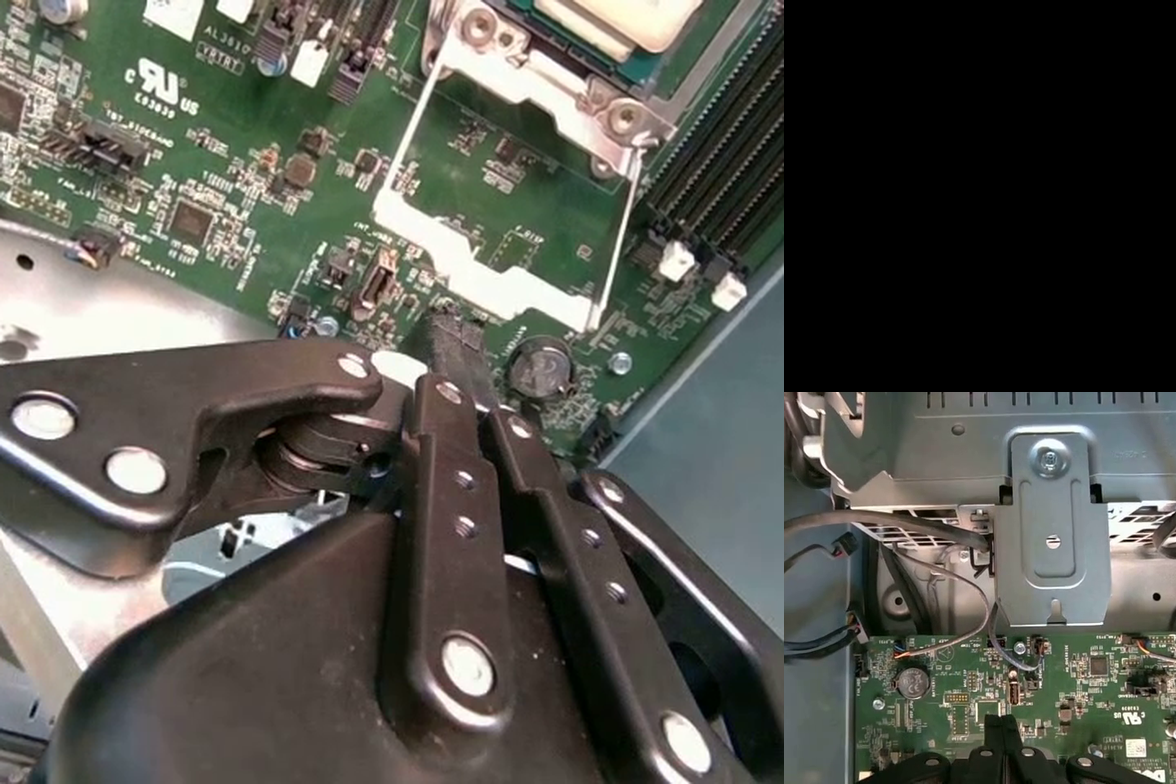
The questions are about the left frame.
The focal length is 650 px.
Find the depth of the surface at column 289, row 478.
About 11.3 centimetres from the camera.
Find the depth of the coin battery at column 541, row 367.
About 21.8 centimetres from the camera.
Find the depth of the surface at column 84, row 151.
About 18.4 centimetres from the camera.
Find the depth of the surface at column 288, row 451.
About 11.0 centimetres from the camera.
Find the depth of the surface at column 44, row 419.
About 7.1 centimetres from the camera.
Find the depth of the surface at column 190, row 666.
About 5.5 centimetres from the camera.
